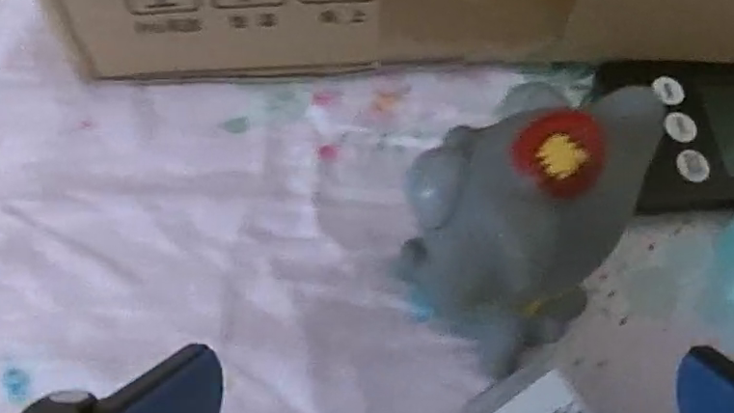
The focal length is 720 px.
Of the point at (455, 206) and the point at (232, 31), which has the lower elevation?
the point at (232, 31)
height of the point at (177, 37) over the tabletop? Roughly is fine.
2 cm
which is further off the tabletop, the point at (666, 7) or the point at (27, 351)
the point at (666, 7)
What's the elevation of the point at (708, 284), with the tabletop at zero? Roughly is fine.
0 cm
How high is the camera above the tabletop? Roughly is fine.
18 cm
